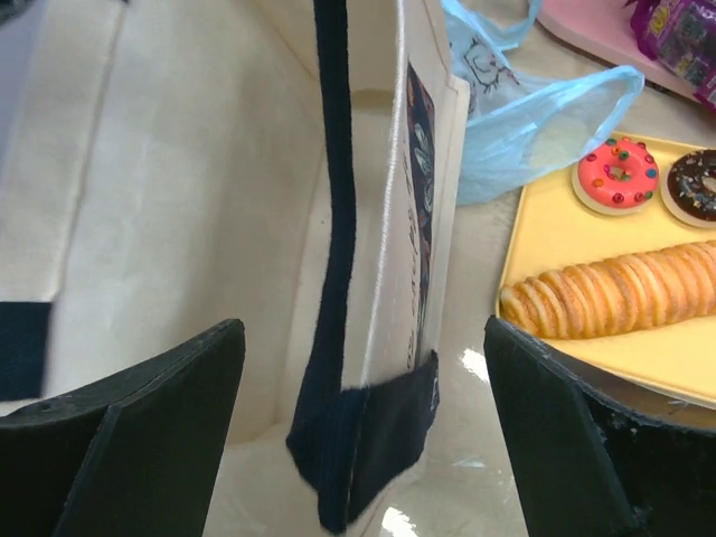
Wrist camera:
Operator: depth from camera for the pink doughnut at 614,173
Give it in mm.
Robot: Maybe 372 mm.
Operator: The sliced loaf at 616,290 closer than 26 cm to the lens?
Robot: no
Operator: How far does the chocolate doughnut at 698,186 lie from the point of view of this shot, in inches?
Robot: Somewhere near 14.2 in.
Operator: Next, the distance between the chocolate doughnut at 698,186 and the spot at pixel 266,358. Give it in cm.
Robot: About 38.8 cm, straight-line.
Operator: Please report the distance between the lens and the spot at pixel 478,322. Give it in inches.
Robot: Roughly 14.9 in from the viewpoint.
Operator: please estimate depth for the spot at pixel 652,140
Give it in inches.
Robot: Depth: 15.5 in.
